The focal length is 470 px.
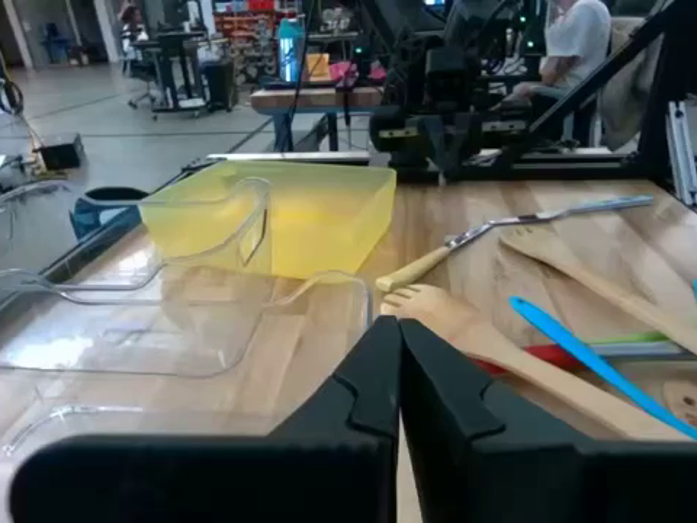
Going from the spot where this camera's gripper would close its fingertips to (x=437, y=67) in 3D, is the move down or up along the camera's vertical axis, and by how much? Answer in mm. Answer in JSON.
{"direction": "up", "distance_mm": 241}

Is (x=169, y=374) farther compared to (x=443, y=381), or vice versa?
(x=169, y=374)

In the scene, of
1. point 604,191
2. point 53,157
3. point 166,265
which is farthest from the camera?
point 53,157

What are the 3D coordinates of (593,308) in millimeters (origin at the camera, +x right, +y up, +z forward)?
(218, -42, 413)

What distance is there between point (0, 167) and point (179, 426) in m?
3.96

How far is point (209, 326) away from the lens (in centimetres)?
42.9

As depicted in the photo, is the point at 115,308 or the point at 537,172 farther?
the point at 537,172

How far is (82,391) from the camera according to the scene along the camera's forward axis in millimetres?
358

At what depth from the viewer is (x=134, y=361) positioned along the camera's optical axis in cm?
38.9

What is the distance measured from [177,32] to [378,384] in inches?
202.84

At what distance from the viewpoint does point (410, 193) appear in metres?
0.71

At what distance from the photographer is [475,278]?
47.4 cm

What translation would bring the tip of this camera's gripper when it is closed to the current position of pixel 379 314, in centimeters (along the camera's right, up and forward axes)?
(1.7, -2.8, 31.6)

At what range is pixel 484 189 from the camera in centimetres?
71.3

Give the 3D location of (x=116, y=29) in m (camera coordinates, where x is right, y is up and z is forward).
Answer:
(-2.390, 2.392, 4.858)

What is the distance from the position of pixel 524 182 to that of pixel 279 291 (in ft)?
1.49

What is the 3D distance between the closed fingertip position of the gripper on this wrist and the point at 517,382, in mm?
260

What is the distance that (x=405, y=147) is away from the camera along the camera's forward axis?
23.81 inches

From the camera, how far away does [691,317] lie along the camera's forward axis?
39.0 centimetres

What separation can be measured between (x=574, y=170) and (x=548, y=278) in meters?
0.35

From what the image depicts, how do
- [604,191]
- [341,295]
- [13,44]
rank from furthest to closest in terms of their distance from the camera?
[13,44] → [604,191] → [341,295]

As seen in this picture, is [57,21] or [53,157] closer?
[53,157]

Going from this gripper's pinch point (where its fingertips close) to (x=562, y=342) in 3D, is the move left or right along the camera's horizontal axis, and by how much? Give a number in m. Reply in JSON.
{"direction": "right", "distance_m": 0.141}

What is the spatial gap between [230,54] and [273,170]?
4.34m

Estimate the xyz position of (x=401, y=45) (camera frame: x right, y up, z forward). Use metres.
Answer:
(0.072, 0.290, 0.632)

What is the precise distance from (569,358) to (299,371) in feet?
0.66

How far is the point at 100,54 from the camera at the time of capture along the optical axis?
16.303 feet
